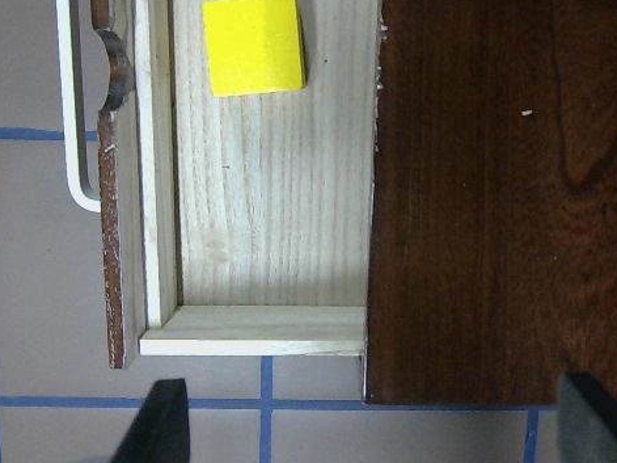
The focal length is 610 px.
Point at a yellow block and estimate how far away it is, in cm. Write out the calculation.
Position in the image: (253, 34)
Edges: (207, 49), (300, 41)
Apparent size = √((300 − 207)² + (49 − 41)²) = 93 px
Real size ≈ 4.9 cm
Distance = focal length × real size / apparent size = 610 × 4.9 / 93 = 32.1 cm
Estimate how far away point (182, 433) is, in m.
0.143
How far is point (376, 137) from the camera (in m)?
0.289
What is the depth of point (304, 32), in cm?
36.8
